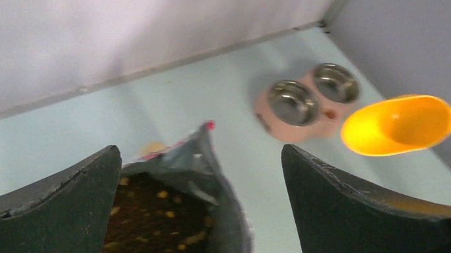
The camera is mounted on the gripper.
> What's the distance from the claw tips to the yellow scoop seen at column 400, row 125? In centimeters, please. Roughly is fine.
about 27 cm
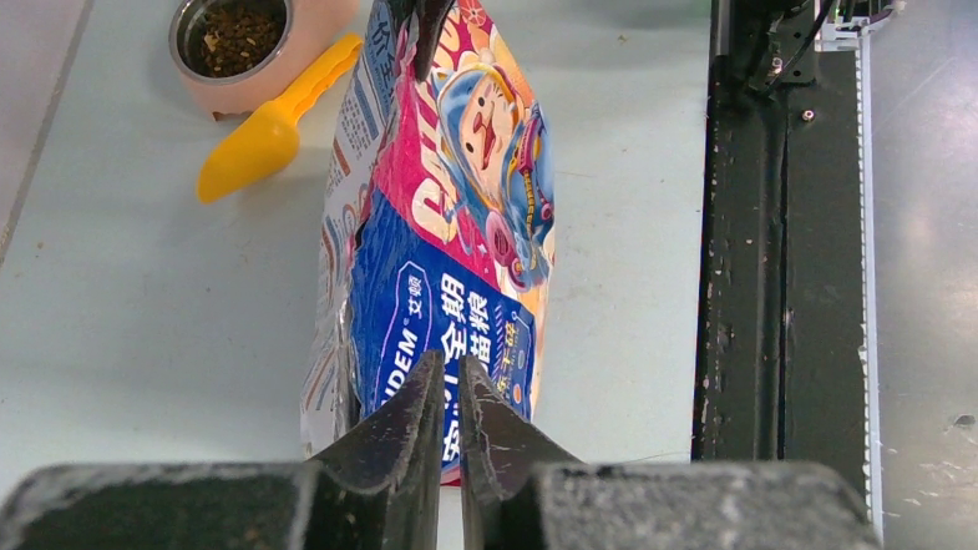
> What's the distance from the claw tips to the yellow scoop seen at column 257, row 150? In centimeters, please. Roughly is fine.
about 43 cm
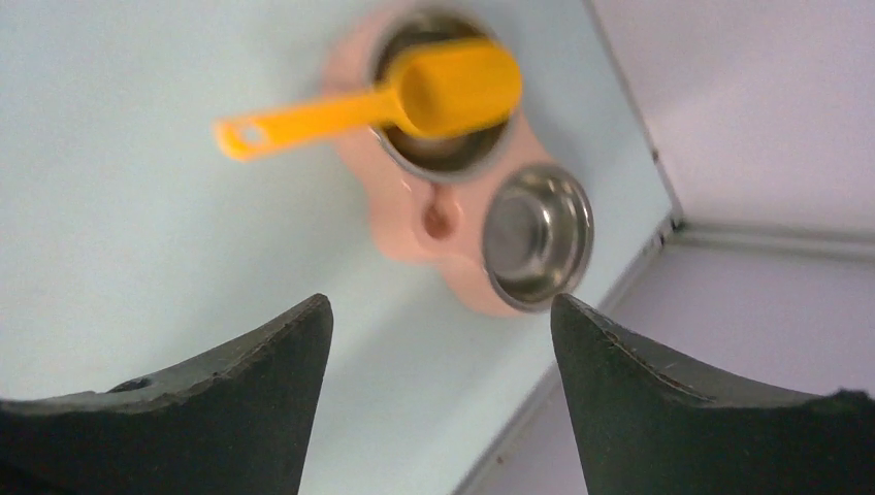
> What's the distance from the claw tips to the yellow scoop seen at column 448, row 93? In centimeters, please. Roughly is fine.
about 22 cm
